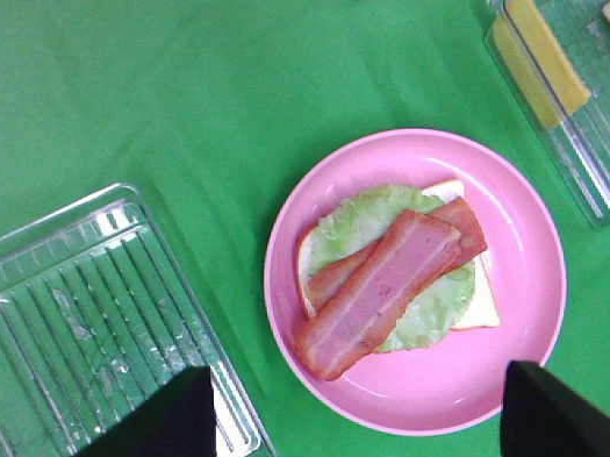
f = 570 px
the tray at (97, 319) left-right relation to gripper:
left
sideways alignment to the lettuce:
right by 0.008 metres
jaw tips to the plate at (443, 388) forward along the gripper's axis:
0.246 metres
fingertip plane to the lettuce:
0.270 metres
the plate offset left or right of the fingertips:
right by 0.065 metres
